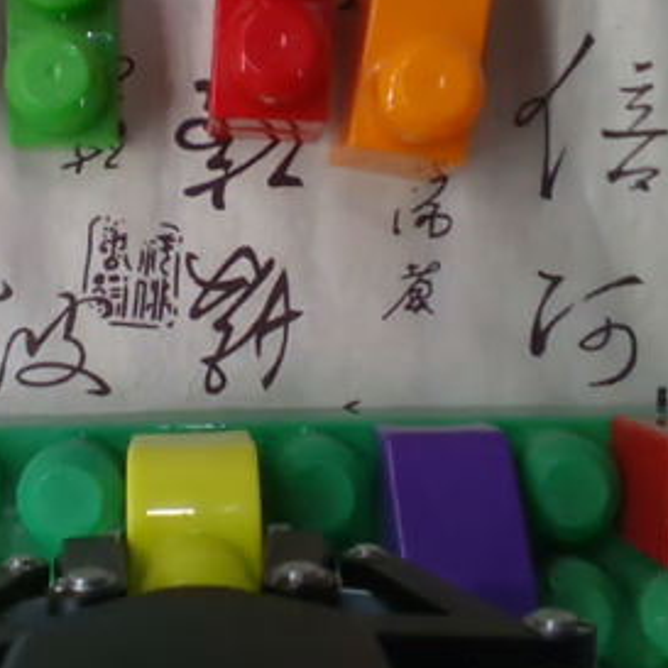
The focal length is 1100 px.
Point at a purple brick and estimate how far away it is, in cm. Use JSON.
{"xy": [453, 527], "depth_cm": 26.7}
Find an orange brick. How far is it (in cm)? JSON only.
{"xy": [404, 135], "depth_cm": 27.4}
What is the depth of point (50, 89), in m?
0.283
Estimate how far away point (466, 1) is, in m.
0.289
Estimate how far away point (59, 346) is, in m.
0.312
